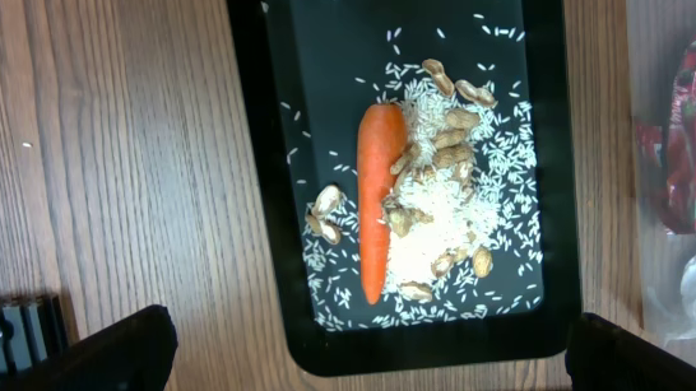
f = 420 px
Operator: how much do i slide the jaws over and up or down so they're lined up on the black tray at <525, 335>
[A] 0.110 meters right, 0.155 meters up [B] 0.110 meters left, 0.155 meters down [C] 0.110 meters right, 0.155 meters down [D] 0.110 meters left, 0.155 meters up
Robot: [C] 0.110 meters right, 0.155 meters down
Operator: Quick sanity check: is the carrot at <384, 133> closer than 0.42 meters to the end effector tips?
[A] No [B] Yes
Robot: [B] Yes
